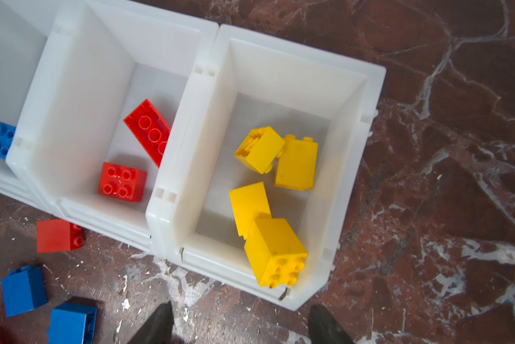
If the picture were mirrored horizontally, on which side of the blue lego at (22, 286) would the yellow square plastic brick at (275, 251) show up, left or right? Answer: left
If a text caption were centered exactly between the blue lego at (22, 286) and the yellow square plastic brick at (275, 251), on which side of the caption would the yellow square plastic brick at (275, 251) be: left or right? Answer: right
